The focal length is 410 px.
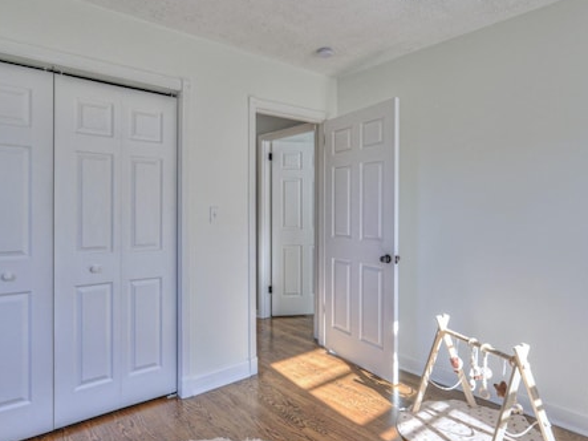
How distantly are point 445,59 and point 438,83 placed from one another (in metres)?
0.16

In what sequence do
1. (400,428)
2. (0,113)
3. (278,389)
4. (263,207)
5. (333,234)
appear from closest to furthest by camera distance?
1. (0,113)
2. (400,428)
3. (278,389)
4. (333,234)
5. (263,207)

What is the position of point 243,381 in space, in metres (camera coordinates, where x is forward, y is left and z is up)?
(2.94, 0.38, -1.19)

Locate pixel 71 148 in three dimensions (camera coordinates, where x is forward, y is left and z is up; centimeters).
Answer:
(219, 127, 41)

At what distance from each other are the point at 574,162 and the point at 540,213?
32 centimetres

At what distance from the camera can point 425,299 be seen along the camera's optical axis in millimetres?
3136

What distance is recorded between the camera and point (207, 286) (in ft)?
9.14

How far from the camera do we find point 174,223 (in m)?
2.65

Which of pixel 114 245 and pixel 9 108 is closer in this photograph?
pixel 9 108

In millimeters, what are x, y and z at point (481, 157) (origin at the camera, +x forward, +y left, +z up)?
(2860, -1224, 414)

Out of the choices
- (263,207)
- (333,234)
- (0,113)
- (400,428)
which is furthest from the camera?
(263,207)

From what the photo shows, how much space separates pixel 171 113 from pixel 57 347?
1596 millimetres

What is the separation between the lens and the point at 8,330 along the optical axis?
1966 mm

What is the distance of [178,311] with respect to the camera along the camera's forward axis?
2.66 meters

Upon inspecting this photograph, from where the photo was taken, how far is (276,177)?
485 cm

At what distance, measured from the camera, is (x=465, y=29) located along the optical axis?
287 centimetres

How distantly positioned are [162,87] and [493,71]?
2.13 metres

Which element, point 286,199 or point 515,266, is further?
point 286,199

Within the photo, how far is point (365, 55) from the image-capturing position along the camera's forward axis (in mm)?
3241

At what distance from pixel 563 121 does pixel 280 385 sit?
7.94 ft

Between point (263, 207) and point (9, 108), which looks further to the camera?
point (263, 207)

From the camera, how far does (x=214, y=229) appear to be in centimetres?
282

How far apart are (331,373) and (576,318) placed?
5.26 feet
